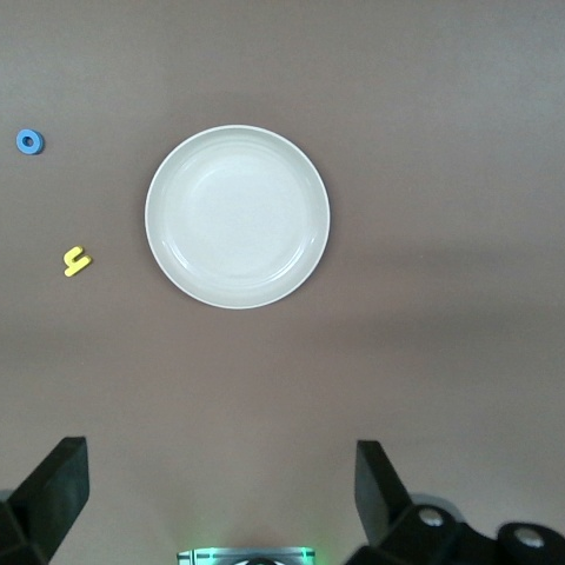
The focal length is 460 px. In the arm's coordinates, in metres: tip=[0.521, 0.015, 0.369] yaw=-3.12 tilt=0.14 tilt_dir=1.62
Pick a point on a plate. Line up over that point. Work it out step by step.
Plate: at (238, 203)
Where the gripper would land: (241, 254)
Offset right in the picture ≈ -0.003 m
Offset up in the picture ≈ 0.058 m
Picture right, in the arm's axes = (cos(yaw), sin(yaw)) = (cos(-3.12), sin(-3.12)) = (-1.000, -0.022)
Picture up, in the arm's axes = (-sin(yaw), cos(yaw)) = (0.022, -1.000)
Move = offset right * picture right + offset up * picture up = -0.003 * (-1.000, -0.022) + 0.058 * (0.022, -1.000) = (0.004, -0.058) m
Target = tip + move = (0.521, 0.015) + (0.004, -0.058) = (0.525, -0.043) m
Distance to move = sqrt(0.004^2 + (-0.058)^2) = 0.058 m
Lined up before the move (within 0.02 m)? 0.058 >= 0.02, so no
